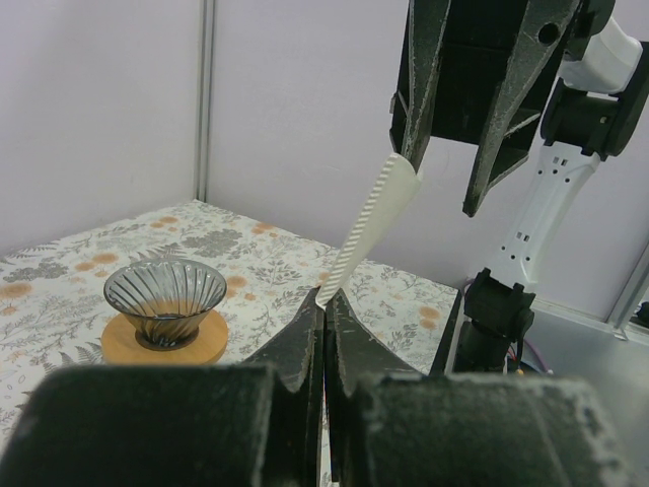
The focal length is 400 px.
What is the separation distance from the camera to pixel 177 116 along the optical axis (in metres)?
0.94

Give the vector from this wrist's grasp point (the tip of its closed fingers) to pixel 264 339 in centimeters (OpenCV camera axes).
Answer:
(-9.5, 11.9, 43.3)

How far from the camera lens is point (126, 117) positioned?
2.673 feet

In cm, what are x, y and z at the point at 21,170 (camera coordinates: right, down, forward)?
(-52.0, -12.4, 66.1)

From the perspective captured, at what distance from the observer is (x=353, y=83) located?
33.51 inches

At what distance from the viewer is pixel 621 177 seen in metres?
0.72

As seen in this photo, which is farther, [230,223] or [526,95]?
[230,223]

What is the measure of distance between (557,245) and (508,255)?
342 millimetres

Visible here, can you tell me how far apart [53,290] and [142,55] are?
501mm

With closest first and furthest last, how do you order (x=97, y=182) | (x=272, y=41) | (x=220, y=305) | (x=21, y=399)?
(x=21, y=399) → (x=220, y=305) → (x=97, y=182) → (x=272, y=41)

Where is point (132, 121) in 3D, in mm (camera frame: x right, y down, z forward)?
(-418, -260, 830)

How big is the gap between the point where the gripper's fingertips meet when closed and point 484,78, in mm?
145

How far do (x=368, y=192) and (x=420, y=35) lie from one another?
73.4 cm

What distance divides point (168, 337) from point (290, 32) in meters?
0.75

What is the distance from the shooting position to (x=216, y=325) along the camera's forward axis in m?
0.42

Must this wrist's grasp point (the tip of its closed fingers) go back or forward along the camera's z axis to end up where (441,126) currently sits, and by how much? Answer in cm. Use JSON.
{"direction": "forward", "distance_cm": 7.8}

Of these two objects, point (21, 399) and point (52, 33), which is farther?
point (52, 33)

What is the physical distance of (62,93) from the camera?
684mm

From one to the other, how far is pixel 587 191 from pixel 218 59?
85.9 centimetres

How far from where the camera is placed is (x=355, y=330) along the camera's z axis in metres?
0.10

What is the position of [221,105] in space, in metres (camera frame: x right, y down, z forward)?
(-0.273, -0.349, 0.989)

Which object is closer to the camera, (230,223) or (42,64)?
(42,64)

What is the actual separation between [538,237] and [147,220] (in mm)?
777

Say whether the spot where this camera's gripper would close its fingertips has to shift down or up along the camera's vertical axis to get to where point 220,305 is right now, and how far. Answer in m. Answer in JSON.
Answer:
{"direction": "down", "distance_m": 0.079}

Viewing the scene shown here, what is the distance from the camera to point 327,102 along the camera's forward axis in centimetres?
88.7

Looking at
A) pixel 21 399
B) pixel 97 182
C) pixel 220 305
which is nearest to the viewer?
pixel 21 399

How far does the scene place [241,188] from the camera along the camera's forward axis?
3.420ft
